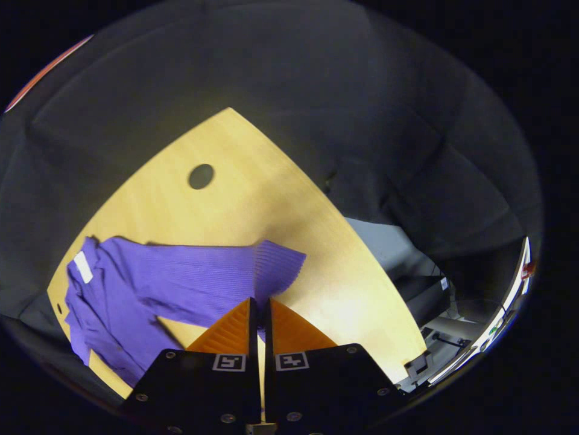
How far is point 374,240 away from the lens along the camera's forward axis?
103.4cm

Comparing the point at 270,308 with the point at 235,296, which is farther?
the point at 235,296

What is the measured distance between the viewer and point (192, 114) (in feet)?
1.011

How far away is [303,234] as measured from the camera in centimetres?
26.6

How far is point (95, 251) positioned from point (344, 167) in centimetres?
94.5

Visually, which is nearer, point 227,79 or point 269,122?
point 227,79

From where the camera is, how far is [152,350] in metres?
0.206

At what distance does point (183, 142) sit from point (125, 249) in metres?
0.278

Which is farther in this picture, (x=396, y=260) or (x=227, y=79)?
(x=396, y=260)

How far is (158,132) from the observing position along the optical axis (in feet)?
0.936

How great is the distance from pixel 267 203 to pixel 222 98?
0.913 feet

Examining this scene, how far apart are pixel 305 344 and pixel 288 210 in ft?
0.715

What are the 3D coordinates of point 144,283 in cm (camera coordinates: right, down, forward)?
(-25.1, 13.4, 25.4)

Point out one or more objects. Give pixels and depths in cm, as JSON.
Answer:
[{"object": "garment", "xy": [108, 313], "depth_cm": 23.0}, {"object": "table", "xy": [228, 205], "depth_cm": 28.7}]

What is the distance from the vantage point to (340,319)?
0.742 feet

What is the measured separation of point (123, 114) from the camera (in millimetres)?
186

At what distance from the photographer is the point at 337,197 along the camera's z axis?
3.518 ft

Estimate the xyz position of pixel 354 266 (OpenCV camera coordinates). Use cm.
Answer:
(9.0, 7.3, 24.7)
